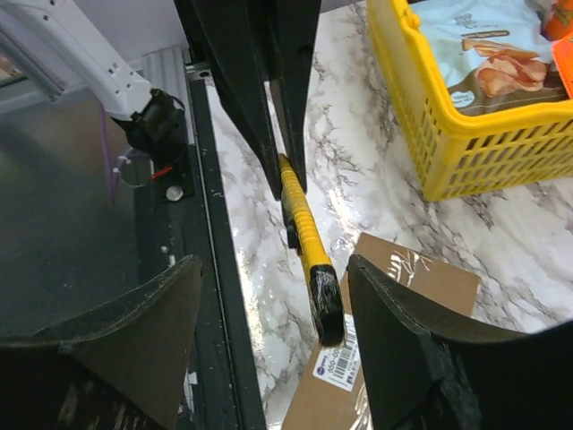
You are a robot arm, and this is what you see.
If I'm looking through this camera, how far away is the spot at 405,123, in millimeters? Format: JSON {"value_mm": 545}
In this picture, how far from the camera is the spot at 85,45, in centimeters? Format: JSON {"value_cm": 43.2}
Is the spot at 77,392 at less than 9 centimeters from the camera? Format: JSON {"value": true}
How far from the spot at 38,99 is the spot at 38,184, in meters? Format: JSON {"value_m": 0.232}
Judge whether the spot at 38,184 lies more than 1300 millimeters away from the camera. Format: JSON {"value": false}
